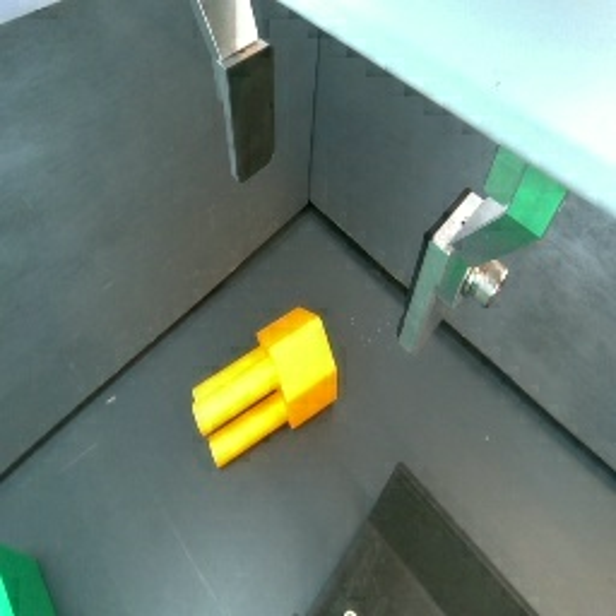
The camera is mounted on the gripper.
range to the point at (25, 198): 28 cm.
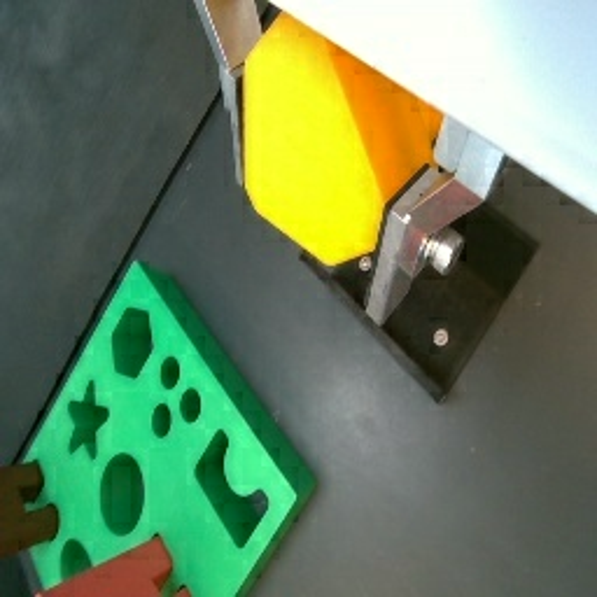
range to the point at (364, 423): 30 cm.
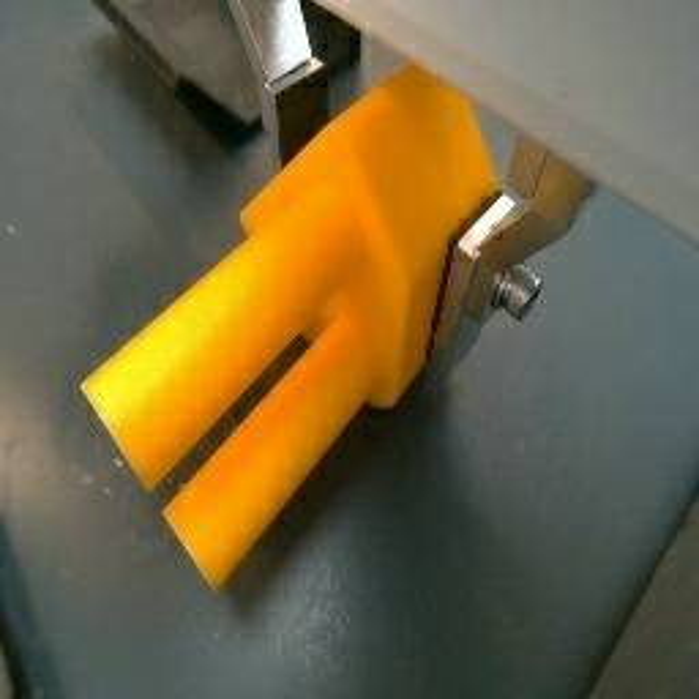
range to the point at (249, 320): 12 cm.
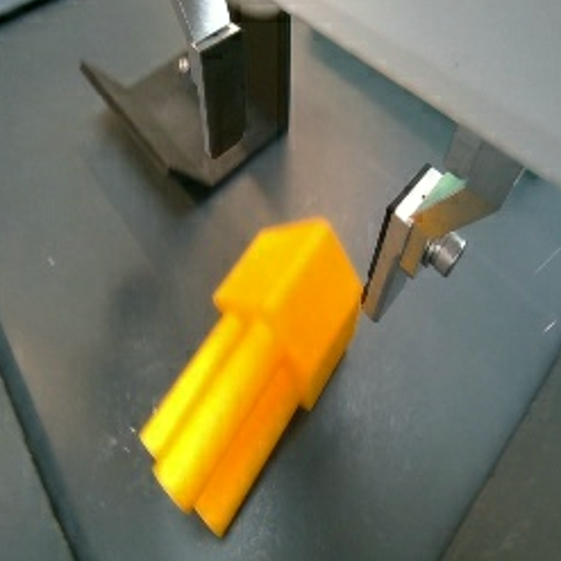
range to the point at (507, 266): 23 cm.
